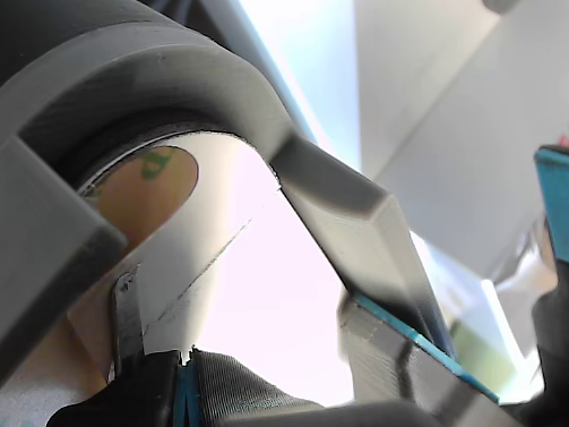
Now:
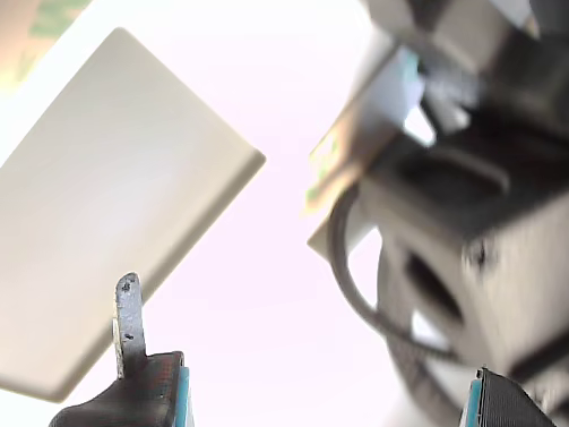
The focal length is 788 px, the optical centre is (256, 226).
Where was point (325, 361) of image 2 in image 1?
out of view
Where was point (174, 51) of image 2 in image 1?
out of view
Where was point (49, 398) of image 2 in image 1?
out of view
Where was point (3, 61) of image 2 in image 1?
out of view
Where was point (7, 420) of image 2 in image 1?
out of view
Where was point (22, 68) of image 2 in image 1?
out of view
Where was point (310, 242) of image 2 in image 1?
out of view
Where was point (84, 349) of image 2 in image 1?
out of view
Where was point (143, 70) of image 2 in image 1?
out of view
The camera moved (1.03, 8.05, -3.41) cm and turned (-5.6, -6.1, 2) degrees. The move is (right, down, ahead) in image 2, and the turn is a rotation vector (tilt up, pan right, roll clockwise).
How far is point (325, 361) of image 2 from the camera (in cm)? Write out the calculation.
Same point in image 1: out of view, so can't triangulate
Depth ≈ 34.5 cm
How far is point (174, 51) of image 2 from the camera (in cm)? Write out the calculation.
Same point in image 1: out of view, so can't triangulate
Depth ≈ 18.5 cm
